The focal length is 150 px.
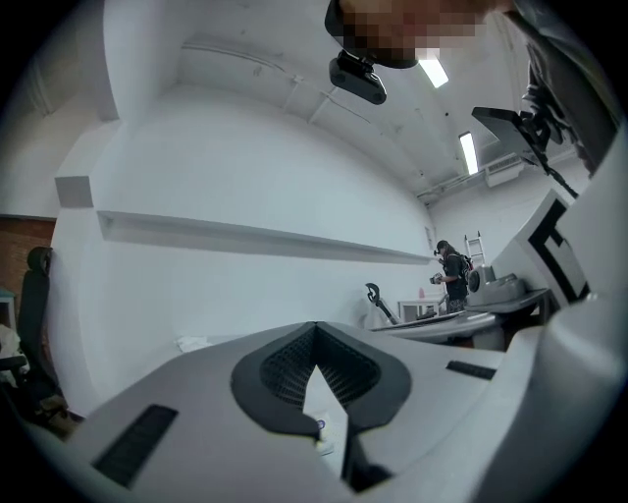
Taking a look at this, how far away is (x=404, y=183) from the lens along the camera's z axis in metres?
2.627

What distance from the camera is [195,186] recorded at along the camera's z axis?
75.9cm

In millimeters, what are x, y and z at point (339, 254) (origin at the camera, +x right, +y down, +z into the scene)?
(249, 39, 1460)

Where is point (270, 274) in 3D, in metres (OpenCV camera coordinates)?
(-0.325, 0.176, 1.070)

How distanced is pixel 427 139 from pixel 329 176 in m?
1.989

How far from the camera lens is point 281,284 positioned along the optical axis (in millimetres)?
1096

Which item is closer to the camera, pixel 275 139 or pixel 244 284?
pixel 244 284

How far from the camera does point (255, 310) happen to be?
95.5 cm

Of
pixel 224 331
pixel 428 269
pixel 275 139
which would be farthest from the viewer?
pixel 428 269

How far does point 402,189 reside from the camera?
2.548 m

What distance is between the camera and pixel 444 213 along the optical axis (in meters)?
2.881

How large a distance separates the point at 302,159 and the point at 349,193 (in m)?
0.617

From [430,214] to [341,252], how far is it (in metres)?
3.360

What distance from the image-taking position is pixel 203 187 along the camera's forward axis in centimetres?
78.8

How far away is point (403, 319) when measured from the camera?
1719 mm

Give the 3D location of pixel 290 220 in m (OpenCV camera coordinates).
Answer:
(-0.173, -0.229, 1.090)

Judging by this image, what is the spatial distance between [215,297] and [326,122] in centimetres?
223.2

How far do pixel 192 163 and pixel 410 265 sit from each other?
9.973 ft

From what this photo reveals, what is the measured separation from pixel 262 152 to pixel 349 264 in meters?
1.329

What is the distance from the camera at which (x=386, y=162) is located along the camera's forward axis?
2.172 meters

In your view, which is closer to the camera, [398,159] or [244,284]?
[244,284]

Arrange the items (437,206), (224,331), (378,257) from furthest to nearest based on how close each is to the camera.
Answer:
(437,206), (378,257), (224,331)

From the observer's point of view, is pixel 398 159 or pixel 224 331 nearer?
pixel 224 331
